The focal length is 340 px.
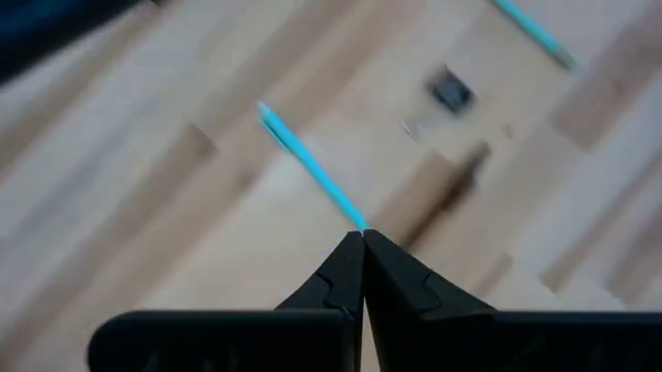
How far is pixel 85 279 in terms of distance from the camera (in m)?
0.270

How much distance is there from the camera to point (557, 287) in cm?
23.9

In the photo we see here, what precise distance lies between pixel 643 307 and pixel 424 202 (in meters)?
0.166

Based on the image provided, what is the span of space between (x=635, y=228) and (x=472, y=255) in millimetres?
119

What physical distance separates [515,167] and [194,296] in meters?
0.267

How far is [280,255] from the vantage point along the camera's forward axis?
260 mm

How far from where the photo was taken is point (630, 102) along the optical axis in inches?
10.08

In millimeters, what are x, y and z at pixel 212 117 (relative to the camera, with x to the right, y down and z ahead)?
(-103, -61, 284)

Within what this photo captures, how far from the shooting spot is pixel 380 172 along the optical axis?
0.264 meters

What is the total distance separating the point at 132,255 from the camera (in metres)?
0.270

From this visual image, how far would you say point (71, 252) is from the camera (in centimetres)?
27.5

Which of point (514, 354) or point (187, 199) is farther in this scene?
point (187, 199)

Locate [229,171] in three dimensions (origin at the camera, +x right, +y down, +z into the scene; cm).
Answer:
(-8.5, -1.5, 27.5)

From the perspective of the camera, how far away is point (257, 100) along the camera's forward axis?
28.3 centimetres

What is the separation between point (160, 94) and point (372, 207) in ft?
0.684

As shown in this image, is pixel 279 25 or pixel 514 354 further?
pixel 279 25

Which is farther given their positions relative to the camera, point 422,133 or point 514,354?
point 422,133

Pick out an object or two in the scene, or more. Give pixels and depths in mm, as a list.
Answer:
- small black clip [452, 91]: 260 mm
- thin teal pen [310, 167]: 268 mm
- blurred brown pencil [440, 191]: 258 mm
